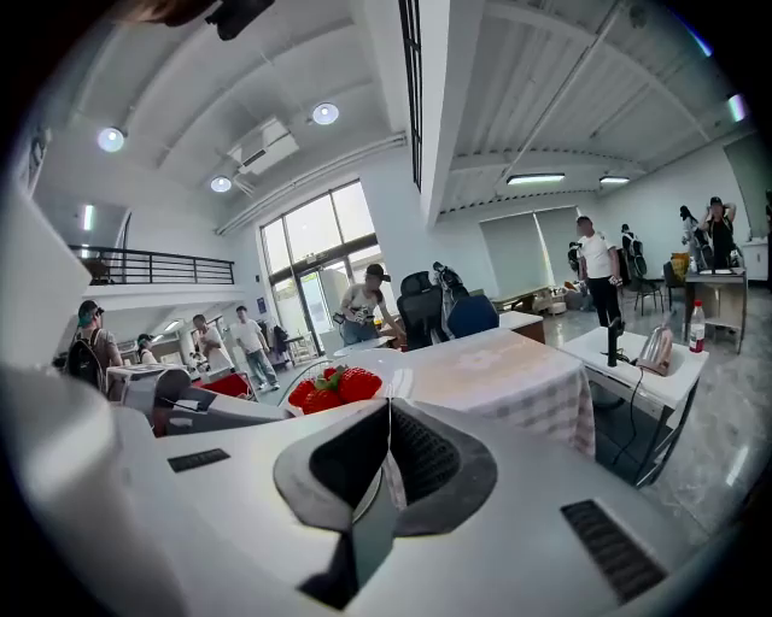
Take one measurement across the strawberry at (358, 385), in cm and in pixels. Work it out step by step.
Physical size ≈ 4.0 cm
Edges: (338, 385), (380, 385)
Size in pixels = 380 - 338 = 42 px
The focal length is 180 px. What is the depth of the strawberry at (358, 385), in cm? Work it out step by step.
Depth = focal length · physical size / size in pixels = 180 · 4.0 / 42 = 17.1 cm
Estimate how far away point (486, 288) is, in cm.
397.6
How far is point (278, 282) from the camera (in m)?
4.892
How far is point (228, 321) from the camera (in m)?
4.794
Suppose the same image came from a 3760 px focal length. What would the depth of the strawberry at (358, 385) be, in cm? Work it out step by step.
Depth = focal length · physical size / size in pixels = 3760 · 4.0 / 42 = 358.1 cm
